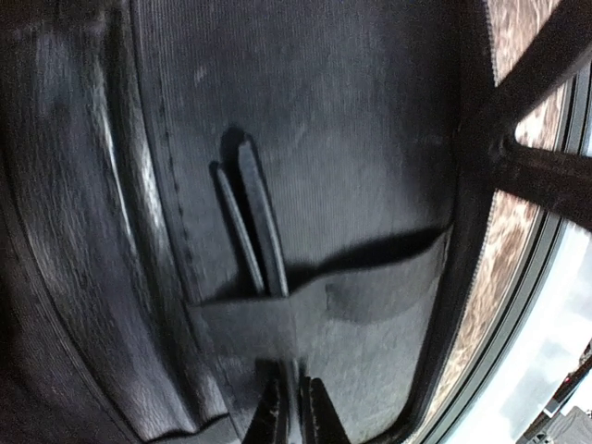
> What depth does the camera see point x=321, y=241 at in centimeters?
8.0 cm.
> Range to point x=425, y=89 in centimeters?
7.7 cm.
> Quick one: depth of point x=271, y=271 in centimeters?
7.4 cm.
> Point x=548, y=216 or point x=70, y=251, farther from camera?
Point x=548, y=216.
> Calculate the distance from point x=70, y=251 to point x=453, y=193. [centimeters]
10.7 cm.
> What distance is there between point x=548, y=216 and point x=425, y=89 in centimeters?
13.0 cm.
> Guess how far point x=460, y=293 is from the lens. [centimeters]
10.1 cm.
